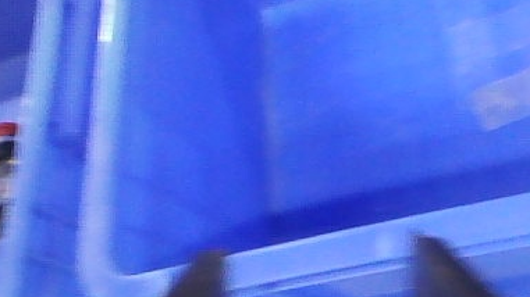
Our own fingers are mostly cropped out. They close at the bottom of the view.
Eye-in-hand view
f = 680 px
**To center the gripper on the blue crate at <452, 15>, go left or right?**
right

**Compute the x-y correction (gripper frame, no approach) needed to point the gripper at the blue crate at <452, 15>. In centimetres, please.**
9.7 to the right, 3.7 down

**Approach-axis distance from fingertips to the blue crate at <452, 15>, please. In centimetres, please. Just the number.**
37.2

